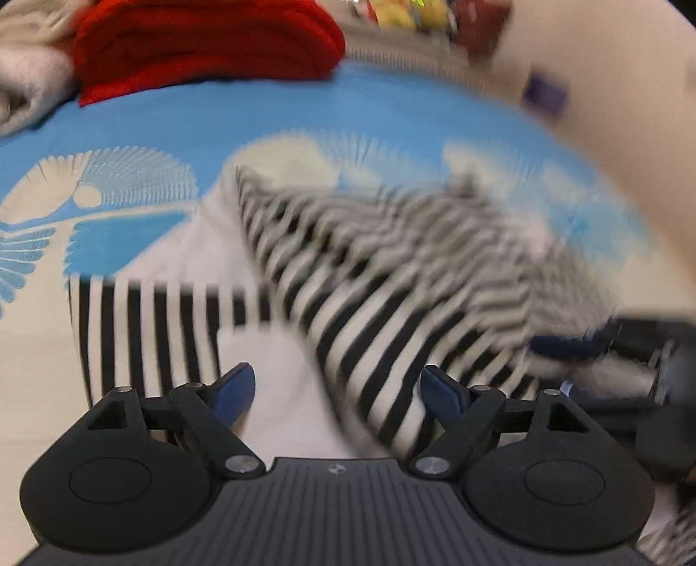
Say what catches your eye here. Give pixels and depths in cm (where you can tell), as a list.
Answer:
- blue patterned bedspread (260, 109): 46.2 cm
- folded red blanket (204, 44): 44.0 cm
- small black-and-white striped garment (391, 313)
- purple box (545, 92): 101.0 cm

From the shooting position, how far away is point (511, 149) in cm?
61.4

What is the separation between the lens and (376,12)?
971 mm

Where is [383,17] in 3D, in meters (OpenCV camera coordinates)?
(0.170, -1.069, 0.926)

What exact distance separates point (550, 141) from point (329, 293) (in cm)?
111.5

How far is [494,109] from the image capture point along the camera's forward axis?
2.999 ft

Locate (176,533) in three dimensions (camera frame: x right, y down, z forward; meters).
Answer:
(-0.027, 0.040, 0.037)

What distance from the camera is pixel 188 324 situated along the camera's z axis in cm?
17.6

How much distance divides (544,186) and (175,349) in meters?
0.651

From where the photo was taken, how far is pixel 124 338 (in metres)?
0.162

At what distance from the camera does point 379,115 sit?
0.540 m

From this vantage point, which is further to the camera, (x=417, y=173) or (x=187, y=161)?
(x=417, y=173)

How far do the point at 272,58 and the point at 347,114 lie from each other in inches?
8.72

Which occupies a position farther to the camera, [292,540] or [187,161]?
[187,161]

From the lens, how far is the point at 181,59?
1.474 ft

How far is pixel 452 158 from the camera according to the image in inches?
18.44

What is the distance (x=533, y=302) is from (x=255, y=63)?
25.13 inches
